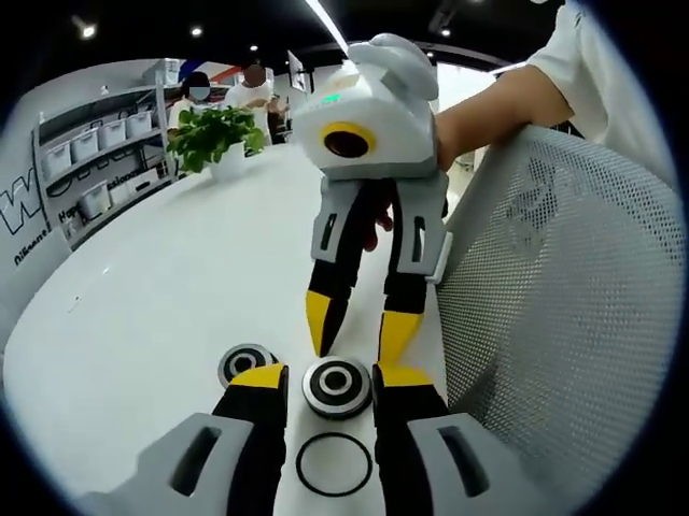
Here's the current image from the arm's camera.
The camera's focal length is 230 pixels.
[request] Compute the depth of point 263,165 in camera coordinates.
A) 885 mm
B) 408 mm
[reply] A)
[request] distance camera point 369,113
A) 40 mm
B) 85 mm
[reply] B)
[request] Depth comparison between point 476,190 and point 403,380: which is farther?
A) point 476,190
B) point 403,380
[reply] A)
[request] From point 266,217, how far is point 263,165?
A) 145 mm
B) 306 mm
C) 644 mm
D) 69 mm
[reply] C)
